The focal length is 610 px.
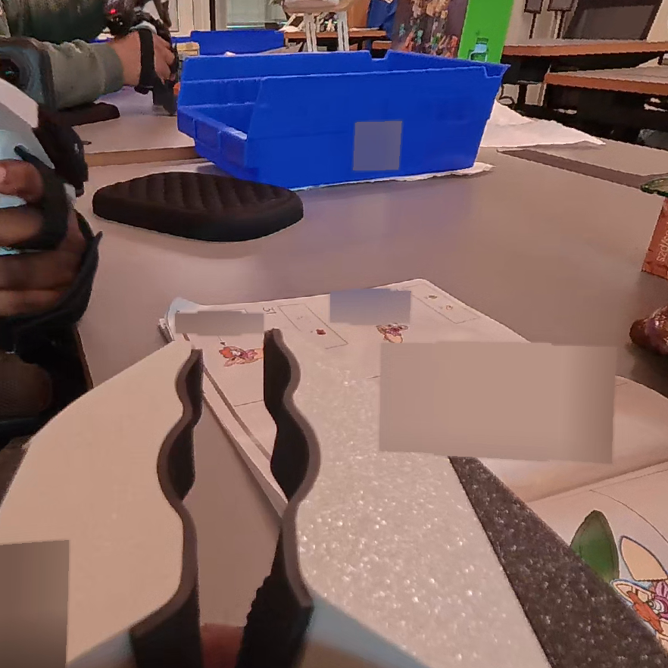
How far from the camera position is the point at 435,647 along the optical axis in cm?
6.5

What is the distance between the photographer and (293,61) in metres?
0.769

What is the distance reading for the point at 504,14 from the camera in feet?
3.513

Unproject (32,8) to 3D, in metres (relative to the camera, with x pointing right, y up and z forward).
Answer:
(-0.520, 0.542, 1.019)

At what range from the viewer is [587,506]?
20.5 cm

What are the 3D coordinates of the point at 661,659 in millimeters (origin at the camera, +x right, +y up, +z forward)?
(34, -35, 69)

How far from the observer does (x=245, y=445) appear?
0.782 feet

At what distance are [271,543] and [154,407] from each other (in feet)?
0.377

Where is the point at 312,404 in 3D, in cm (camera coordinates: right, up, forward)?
(-0.5, -1.3, 10.3)

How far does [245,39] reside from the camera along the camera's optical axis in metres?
1.649

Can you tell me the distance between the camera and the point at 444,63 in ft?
2.484

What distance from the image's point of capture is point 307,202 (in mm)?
595

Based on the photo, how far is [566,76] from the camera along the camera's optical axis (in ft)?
7.743
